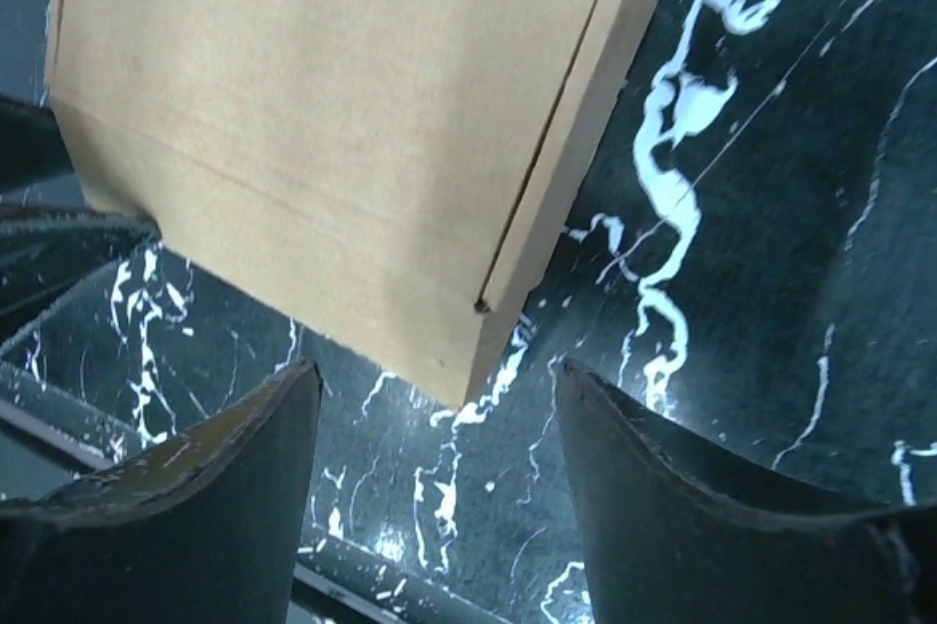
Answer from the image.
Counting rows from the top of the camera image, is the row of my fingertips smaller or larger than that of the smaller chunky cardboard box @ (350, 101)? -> Larger.
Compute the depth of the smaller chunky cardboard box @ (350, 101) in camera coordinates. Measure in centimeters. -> Roughly 17.3 cm.
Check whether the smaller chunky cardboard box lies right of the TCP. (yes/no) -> no
